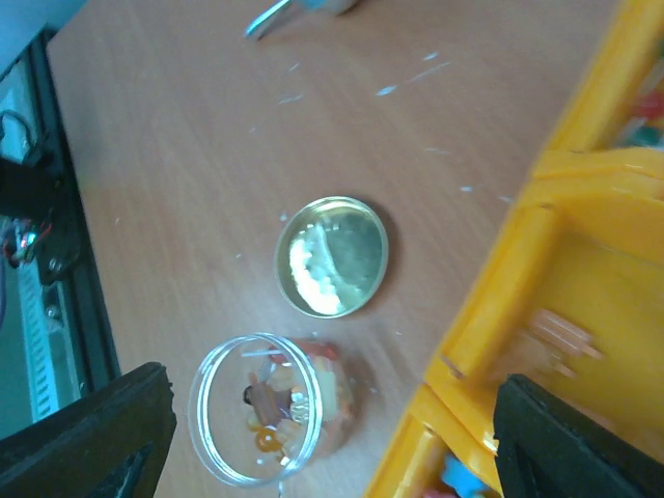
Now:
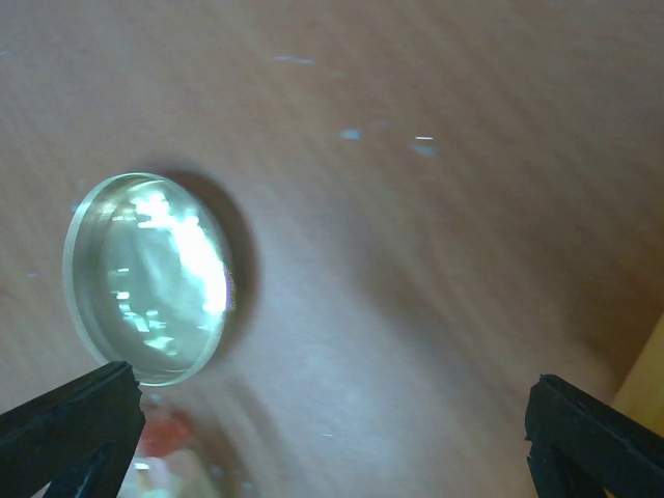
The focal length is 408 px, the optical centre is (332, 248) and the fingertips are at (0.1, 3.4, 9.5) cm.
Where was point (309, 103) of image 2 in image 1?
[444, 171]
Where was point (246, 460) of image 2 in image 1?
[375, 372]
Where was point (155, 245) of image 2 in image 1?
[337, 240]
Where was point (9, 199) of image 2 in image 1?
[234, 210]
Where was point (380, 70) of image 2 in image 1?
[484, 159]
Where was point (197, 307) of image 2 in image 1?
[360, 276]
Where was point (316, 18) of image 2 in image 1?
[451, 132]
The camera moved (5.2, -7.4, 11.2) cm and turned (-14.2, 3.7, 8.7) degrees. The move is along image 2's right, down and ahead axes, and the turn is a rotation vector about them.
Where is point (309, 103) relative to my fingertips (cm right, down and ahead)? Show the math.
In image 1: (444, 171)
Lens distortion: small
With the camera's turn undone = (444, 171) rotated by (14.2, -3.7, -8.7) degrees = (403, 45)
Shift in x = 403 - 309 = 94 px
Pixels from centre = 403 - 332 = 71 px
Depth = (focal length × move right - pixels from centre × move ahead) / shift = (408 × 5.2 - 71 × 11.2) / 94 = (2121.6 - 795.2) / 94 = 1326.4 / 94 = 14.1 cm
Right of the camera = (x - centre x) × depth / focal length = (309 - 332) × 14.1 / 408 = -0.8 cm
Down from the camera = (y - centre y) × depth / focal length = (103 - 248) × 14.1 / 408 = -5.0 cm
Offset = (right, down, depth) - fingertips = (-0.8, -5.0, 14.1) - (0.1, 3.4, 9.5) = (-0.9, -8.4, 4.6) cm
If I closed now, would that point be between the fingertips? no
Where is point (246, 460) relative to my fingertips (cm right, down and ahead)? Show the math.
In image 1: (375, 372)
Lens distortion: small
With the camera's turn undone = (375, 372) rotated by (14.2, -3.7, -8.7) degrees = (357, 262)
Shift in y = 262 - 460 = -198 px
Pixels from centre = 262 - 248 = 14 px
Depth = (focal length × move down - pixels from centre × move ahead) / shift = (408 × (-7.4) - 14 × 11.2) / (-198) = (-3019.2 - 156.8) / (-198) = -3176 / (-198) = 16.0 cm
Right of the camera = (x - centre x) × depth / focal length = (246 - 332) × 16.0 / 408 = -3.4 cm
Down from the camera = (y - centre y) × depth / focal length = (460 - 248) × 16.0 / 408 = 8.3 cm
Offset = (right, down, depth) - fingertips = (-3.4, 8.3, 16.0) - (0.1, 3.4, 9.5) = (-3.5, 4.9, 6.5) cm
If I closed now, would that point be between the fingertips? no
